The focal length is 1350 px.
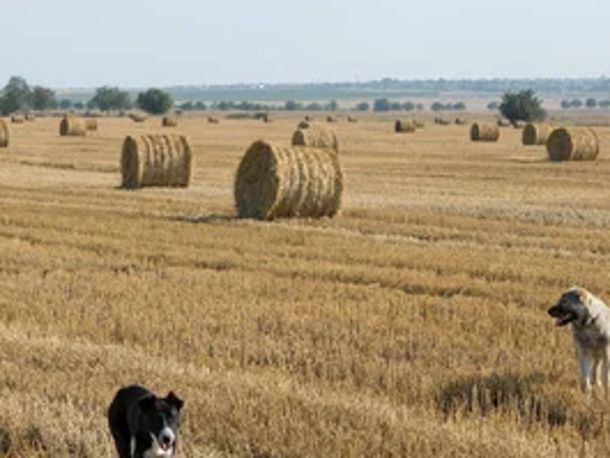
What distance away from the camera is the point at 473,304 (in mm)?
14330

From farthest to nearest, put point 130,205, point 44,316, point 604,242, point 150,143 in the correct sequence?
1. point 150,143
2. point 130,205
3. point 604,242
4. point 44,316

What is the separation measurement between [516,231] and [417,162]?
23344mm

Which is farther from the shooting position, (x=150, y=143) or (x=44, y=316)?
(x=150, y=143)

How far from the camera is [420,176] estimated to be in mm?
39569

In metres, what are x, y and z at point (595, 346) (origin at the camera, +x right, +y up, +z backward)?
(2.18, -0.89, -10.21)

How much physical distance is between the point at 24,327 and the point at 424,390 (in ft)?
14.9

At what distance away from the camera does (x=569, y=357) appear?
11.6 m

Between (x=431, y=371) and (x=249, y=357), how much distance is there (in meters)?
1.62

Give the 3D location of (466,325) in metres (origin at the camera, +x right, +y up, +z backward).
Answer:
(1.57, -0.94, -13.20)

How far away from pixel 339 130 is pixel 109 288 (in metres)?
64.2

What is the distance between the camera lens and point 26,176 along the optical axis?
37220 mm

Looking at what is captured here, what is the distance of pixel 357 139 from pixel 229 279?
5123cm

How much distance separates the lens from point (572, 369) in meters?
11.1

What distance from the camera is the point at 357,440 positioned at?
27.6ft

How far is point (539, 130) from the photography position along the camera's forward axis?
204ft

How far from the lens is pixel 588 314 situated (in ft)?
32.9

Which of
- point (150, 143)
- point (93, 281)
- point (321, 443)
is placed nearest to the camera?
point (321, 443)

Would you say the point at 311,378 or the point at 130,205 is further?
the point at 130,205

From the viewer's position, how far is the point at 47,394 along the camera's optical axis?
9.82m

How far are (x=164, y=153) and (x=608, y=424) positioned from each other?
82.5 feet

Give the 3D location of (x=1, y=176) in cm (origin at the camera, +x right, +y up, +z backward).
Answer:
(-839, 146, -3723)
